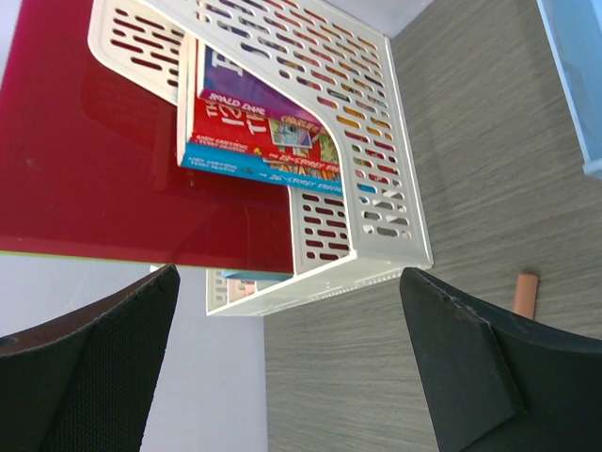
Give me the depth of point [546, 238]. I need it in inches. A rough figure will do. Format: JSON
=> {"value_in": 10}
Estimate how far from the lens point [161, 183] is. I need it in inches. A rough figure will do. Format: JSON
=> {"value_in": 11}
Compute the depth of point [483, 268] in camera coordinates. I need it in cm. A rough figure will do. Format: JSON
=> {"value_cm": 28}
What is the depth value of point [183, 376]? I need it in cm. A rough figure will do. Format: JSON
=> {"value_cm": 50}
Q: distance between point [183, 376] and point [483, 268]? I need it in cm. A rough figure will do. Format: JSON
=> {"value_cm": 41}
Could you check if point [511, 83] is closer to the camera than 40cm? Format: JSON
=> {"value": true}
